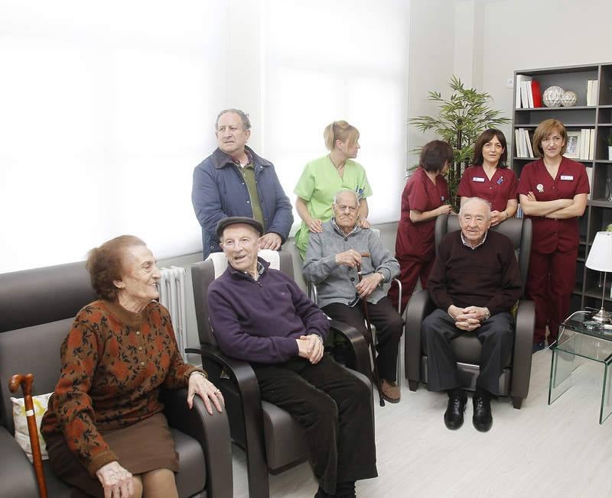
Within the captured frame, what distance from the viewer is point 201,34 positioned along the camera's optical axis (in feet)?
11.2

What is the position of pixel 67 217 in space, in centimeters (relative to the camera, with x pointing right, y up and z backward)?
(-122, 16, -292)

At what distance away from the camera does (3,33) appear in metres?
2.59

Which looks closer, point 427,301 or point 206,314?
point 206,314

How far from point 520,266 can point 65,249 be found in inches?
102

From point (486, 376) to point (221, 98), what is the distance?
2.26 meters

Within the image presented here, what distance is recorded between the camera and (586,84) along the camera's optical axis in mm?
4691

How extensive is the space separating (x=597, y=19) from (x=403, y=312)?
2.85 metres

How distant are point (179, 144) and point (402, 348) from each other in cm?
209

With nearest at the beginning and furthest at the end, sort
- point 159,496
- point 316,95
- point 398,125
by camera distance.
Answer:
1. point 159,496
2. point 316,95
3. point 398,125

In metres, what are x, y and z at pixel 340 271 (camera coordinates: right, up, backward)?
(0.20, -0.13, -3.27)

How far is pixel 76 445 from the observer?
168 centimetres

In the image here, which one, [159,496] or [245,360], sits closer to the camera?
[159,496]

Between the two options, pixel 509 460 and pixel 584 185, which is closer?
pixel 509 460

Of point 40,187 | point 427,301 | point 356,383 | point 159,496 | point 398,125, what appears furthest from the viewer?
point 398,125

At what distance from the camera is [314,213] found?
372 centimetres

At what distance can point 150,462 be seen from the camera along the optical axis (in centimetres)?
177

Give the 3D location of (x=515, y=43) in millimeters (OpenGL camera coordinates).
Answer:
(1891, 1857, -5152)

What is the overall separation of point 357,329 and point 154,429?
132 centimetres

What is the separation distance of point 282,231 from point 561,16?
3.30 m

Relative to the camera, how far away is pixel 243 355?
92.7 inches

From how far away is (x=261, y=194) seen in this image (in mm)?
3307

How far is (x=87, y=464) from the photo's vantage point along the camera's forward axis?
1.68 metres
